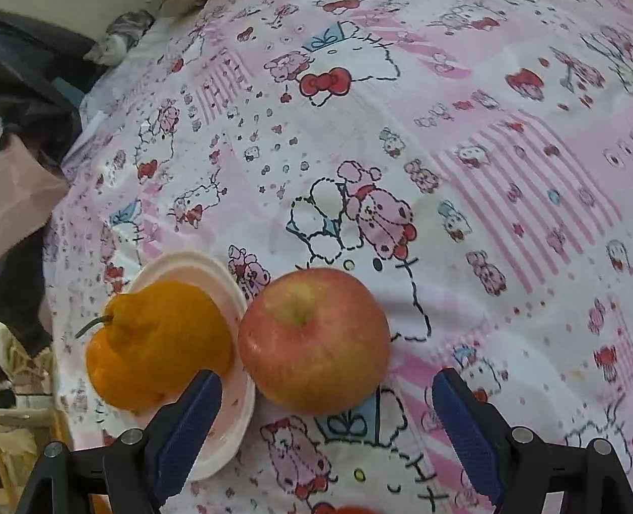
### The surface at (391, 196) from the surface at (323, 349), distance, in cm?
11.3cm.

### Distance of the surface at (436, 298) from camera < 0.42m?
Yep.

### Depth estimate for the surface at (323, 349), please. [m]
0.134m.

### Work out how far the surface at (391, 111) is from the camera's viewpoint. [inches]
8.3in.

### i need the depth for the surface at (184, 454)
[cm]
7.3cm.

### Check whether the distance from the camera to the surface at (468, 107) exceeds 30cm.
Nope.

